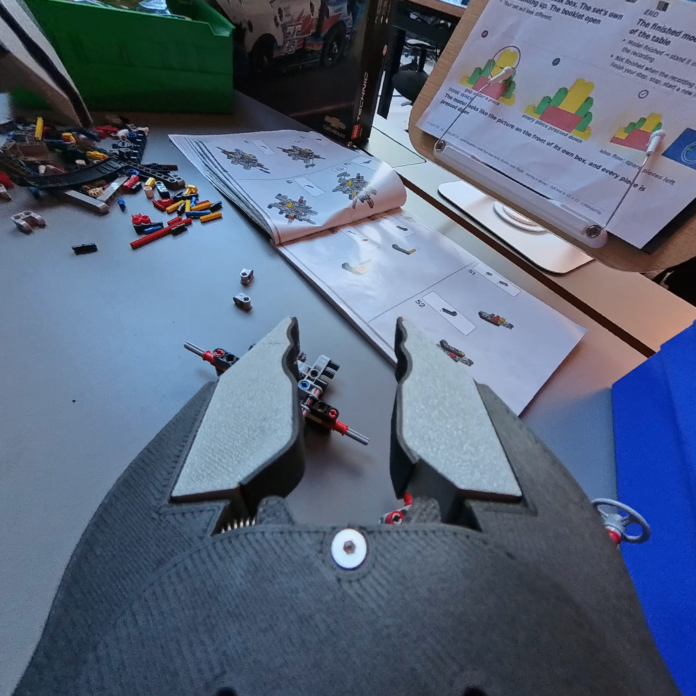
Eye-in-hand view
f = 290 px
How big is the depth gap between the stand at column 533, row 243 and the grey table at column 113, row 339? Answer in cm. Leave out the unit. 19.2
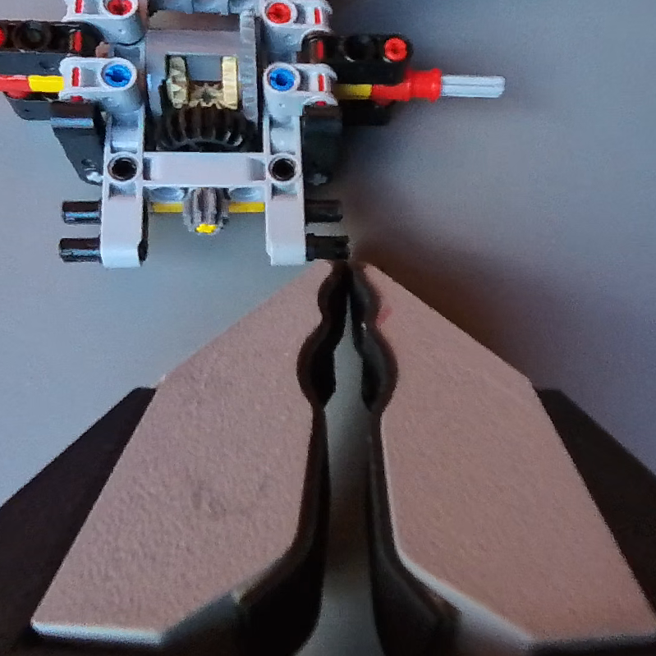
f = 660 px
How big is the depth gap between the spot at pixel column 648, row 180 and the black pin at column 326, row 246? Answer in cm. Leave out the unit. 3.9
